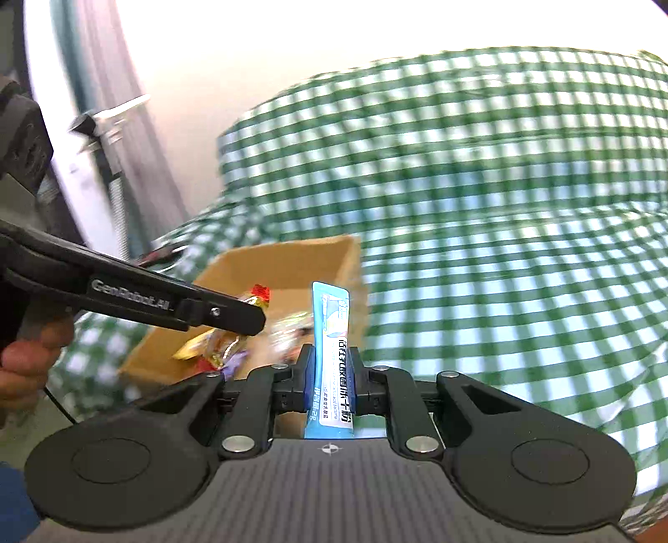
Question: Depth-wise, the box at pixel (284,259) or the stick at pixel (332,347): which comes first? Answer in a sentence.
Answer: The stick is in front.

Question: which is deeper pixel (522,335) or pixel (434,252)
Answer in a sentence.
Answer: The more distant is pixel (434,252).

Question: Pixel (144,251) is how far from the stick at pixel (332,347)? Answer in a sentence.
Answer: My estimate is 108.3 centimeters.

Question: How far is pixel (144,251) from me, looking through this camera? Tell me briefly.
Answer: About 97.0 centimeters.

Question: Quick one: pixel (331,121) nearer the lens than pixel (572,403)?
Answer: no

